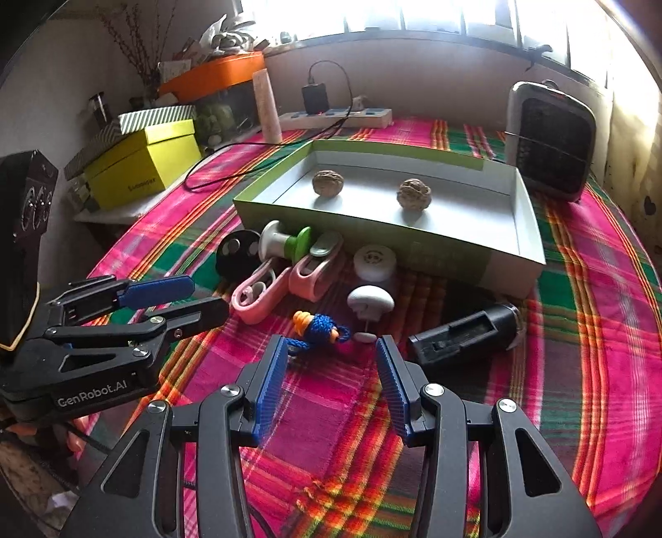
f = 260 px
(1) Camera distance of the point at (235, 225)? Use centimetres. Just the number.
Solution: 24
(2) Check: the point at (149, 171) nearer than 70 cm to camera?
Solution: Yes.
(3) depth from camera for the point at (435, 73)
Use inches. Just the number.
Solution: 16
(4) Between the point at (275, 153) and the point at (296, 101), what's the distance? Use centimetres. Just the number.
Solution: 33
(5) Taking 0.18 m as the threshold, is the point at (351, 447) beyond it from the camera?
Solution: No.
